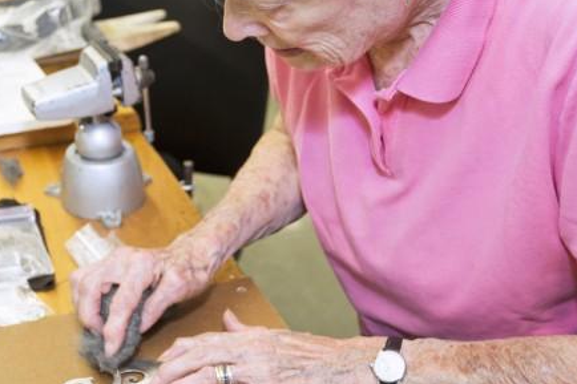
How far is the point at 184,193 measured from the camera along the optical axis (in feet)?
4.75

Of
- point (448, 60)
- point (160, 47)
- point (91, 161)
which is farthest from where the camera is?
point (160, 47)

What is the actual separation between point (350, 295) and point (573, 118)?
0.45 meters

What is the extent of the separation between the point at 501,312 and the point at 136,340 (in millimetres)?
376

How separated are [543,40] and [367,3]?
0.16 metres

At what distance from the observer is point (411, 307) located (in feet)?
4.10

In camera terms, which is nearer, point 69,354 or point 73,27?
point 69,354

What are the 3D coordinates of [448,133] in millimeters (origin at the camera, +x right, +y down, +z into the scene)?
(157, -58, 1117)

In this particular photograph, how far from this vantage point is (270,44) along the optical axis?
1.09 meters

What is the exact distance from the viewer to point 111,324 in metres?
1.09

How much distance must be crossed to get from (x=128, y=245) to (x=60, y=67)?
1.66ft

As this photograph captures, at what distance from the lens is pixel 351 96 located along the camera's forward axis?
118 cm

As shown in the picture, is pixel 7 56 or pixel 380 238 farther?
pixel 7 56

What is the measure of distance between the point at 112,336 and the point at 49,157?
47 cm

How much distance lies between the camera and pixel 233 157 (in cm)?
211

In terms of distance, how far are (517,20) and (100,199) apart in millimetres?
560

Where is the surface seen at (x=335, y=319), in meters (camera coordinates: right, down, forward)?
(0.11, 0.29, 2.61)

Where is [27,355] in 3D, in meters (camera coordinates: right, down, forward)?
(-0.26, 0.16, 1.09)

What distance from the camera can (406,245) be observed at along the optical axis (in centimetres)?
119

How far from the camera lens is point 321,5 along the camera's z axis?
1.00 m

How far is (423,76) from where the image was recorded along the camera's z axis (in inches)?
42.7

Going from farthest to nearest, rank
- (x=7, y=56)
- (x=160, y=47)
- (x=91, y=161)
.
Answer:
(x=160, y=47) → (x=7, y=56) → (x=91, y=161)
